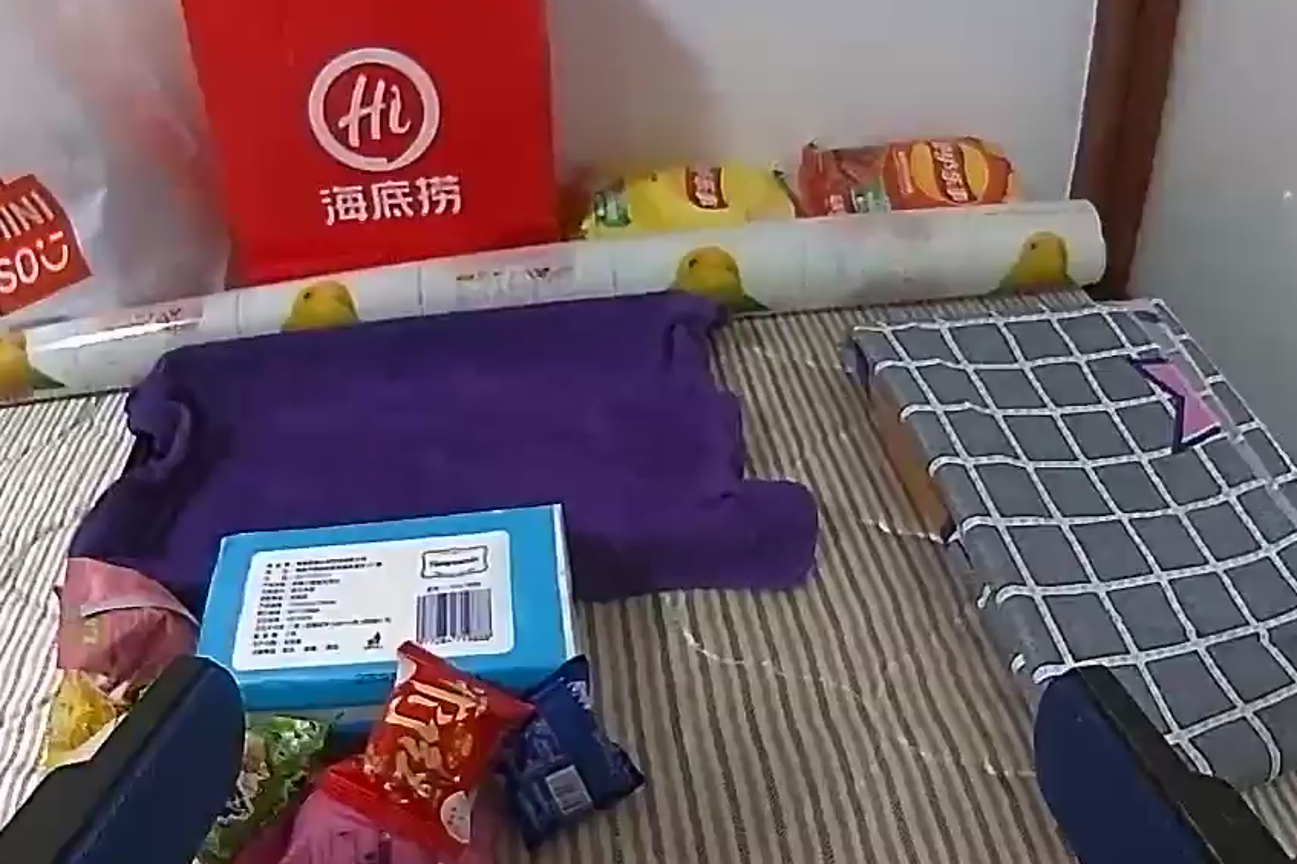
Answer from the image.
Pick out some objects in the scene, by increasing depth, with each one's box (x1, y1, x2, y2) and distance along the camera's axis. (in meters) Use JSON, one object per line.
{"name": "red snack packet", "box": [322, 643, 531, 853], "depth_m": 0.292}
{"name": "pink snack packet", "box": [55, 558, 198, 706], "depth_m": 0.323}
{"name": "dark blue snack packet", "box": [499, 657, 645, 849], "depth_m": 0.331}
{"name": "yellow chip bag", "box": [41, 669, 121, 769], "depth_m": 0.351}
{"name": "blue white box", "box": [198, 506, 577, 720], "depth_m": 0.355}
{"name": "purple towel", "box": [70, 294, 818, 613], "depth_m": 0.543}
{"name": "yellow chip bag", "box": [577, 164, 796, 239], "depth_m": 0.678}
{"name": "red snack packet", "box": [795, 136, 1014, 216], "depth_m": 0.692}

